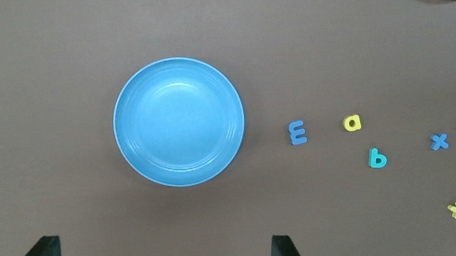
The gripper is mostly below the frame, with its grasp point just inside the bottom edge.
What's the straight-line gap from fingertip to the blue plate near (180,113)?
The blue plate near (180,113) is 395 millimetres away.

